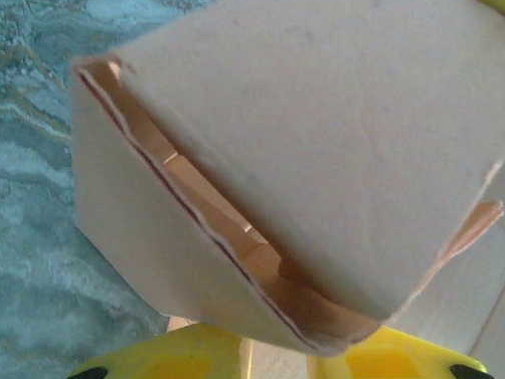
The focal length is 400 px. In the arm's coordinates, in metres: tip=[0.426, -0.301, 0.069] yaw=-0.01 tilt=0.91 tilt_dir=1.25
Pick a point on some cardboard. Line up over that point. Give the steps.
Cardboard: at (352, 109)
Going straight down, the gripper lands at: (275, 328)
Error right in the picture ≈ -0.010 m, after correcting for the viewing angle (in raw pixels, the point is right of the landing spot)
Error up in the picture ≈ 0.023 m
Picture right, in the arm's axes = (cos(yaw), sin(yaw)) = (cos(-0.01), sin(-0.01)) = (1.000, -0.010)
Picture up, in the arm's axes = (-sin(yaw), cos(yaw)) = (0.010, 1.000)
Move = error right · picture right + error up · picture up = -0.010 · (1.000, -0.010) + 0.023 · (0.010, 1.000) = (-0.010, 0.023) m
Goal = tip + move = (0.426, -0.301) + (-0.010, 0.023) = (0.416, -0.278) m
Distance to move = √((-0.010)² + 0.023²) = 0.025 m
Lined up already (within 0.02 m)? 0.025 ≥ 0.02, so no
